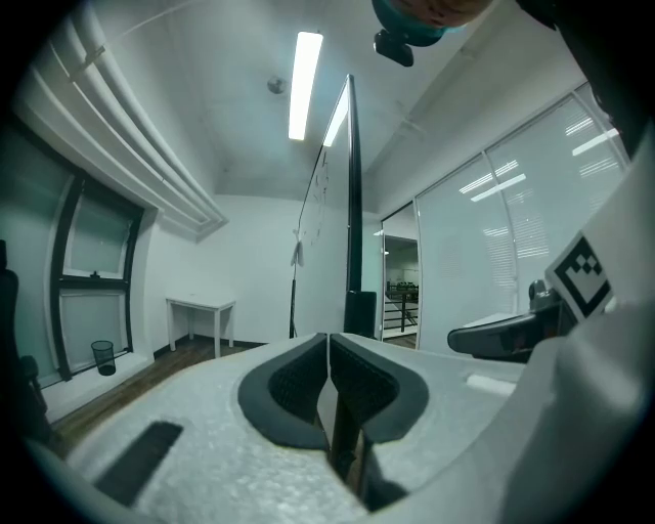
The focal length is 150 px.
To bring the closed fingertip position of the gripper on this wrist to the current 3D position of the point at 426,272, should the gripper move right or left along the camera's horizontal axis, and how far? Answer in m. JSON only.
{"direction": "right", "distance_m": 1.263}

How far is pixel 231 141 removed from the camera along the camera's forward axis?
81.16 inches

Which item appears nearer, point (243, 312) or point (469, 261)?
point (469, 261)

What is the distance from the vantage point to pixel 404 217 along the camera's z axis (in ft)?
10.68

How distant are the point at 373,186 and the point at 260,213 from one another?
2.41 meters

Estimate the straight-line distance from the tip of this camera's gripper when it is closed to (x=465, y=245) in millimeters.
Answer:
1892

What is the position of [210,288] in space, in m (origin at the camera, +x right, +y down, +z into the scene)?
(-1.929, 0.470, 2.173)

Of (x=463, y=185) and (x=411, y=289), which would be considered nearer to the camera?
(x=463, y=185)

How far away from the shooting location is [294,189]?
2802 millimetres

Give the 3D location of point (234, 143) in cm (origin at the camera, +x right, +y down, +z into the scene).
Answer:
(-164.1, -206.3, 211.7)

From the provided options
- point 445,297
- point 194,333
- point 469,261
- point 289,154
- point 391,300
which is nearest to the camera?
point 469,261

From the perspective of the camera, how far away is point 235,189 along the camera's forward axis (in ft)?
8.35

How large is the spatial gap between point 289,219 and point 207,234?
1477 millimetres

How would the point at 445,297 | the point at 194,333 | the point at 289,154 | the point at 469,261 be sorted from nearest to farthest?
1. the point at 469,261
2. the point at 445,297
3. the point at 194,333
4. the point at 289,154

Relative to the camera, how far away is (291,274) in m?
2.48

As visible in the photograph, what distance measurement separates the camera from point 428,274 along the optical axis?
69.13 inches

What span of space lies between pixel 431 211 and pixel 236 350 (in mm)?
3446

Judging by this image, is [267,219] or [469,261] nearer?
[469,261]

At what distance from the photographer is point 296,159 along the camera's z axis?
108.30 inches

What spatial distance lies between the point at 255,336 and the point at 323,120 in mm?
3583

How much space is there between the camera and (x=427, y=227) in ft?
5.99

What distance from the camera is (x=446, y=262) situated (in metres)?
1.52

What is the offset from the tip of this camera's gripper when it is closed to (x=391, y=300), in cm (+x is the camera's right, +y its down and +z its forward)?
(141.4, 85.2, 311.7)

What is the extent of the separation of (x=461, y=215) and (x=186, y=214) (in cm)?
361.4

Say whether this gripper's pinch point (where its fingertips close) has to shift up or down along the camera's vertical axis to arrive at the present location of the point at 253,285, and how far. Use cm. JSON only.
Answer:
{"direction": "down", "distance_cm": 35.6}

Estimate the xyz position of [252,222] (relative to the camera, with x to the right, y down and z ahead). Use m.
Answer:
(-1.289, -0.639, 2.465)

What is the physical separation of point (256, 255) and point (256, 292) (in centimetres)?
60.2
